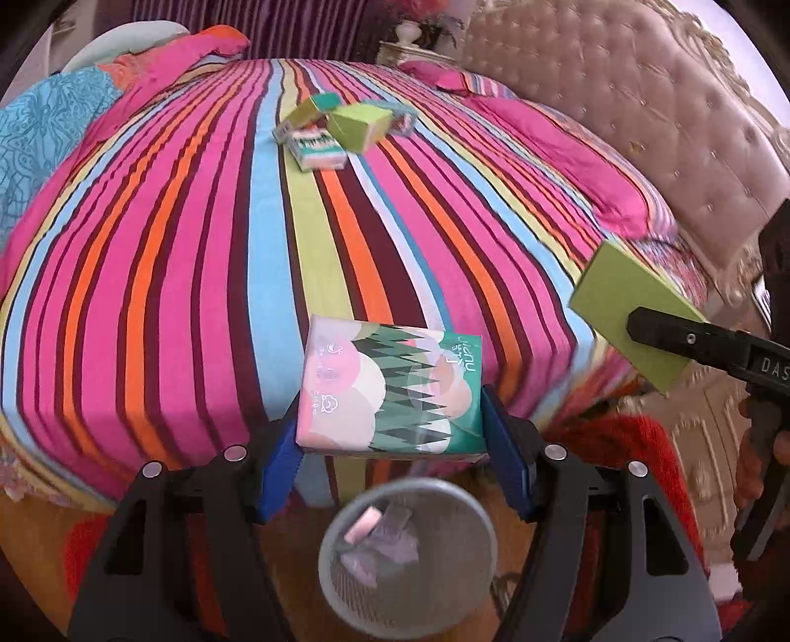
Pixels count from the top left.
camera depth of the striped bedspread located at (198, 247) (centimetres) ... 19.5
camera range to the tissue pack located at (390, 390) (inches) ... 4.0
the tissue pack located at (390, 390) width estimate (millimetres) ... 63
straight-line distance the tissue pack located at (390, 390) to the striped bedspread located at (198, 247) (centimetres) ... 19.4
